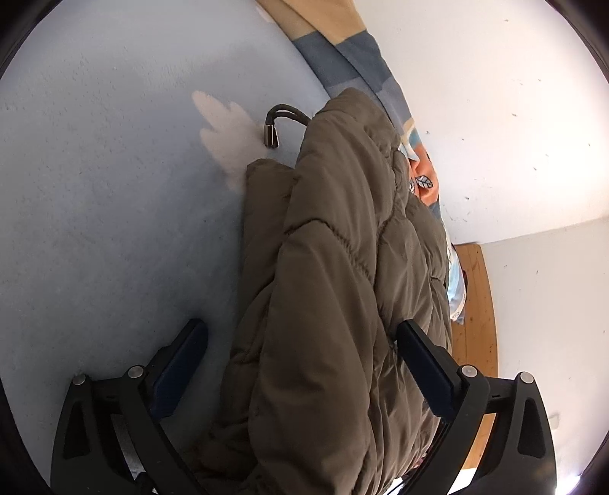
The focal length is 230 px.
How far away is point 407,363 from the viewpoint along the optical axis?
9.1cm

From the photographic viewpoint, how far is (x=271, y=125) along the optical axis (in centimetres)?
16.8

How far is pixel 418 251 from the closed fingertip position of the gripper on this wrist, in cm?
7.9

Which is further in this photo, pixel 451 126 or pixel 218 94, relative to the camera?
pixel 451 126

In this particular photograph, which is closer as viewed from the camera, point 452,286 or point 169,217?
point 169,217

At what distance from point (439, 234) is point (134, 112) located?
11.17 inches

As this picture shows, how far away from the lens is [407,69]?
58.4 cm

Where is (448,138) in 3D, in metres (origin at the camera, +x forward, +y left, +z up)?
(0.773, -0.618, 0.495)

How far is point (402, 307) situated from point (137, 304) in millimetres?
120

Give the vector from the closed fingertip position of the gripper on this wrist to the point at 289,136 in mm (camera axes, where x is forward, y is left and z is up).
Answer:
(81, 14, 152)

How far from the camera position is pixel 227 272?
12.2 centimetres

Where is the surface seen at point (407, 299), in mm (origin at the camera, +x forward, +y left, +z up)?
(109, -52, -22)

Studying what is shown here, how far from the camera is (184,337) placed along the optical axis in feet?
0.269

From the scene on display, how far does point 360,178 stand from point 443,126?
97.4 cm

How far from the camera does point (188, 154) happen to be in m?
0.110

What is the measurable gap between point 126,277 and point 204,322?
44mm

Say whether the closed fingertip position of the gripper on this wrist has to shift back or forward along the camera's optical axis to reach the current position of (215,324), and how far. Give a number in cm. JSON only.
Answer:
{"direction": "back", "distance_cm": 2.2}

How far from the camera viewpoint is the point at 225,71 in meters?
0.142

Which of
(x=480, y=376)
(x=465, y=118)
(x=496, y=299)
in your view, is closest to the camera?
(x=480, y=376)

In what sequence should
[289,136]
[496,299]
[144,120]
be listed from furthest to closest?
[496,299] → [289,136] → [144,120]

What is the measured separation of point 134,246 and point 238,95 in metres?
0.146

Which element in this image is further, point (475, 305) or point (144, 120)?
point (475, 305)

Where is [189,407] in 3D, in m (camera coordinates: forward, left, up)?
(0.082, 0.053, -0.071)

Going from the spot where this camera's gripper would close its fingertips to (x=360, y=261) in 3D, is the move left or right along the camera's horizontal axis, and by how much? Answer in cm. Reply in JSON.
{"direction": "right", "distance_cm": 2.2}

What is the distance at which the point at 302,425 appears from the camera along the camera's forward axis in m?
0.055

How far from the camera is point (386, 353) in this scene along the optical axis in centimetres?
9.3

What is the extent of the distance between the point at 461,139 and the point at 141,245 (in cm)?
111.8
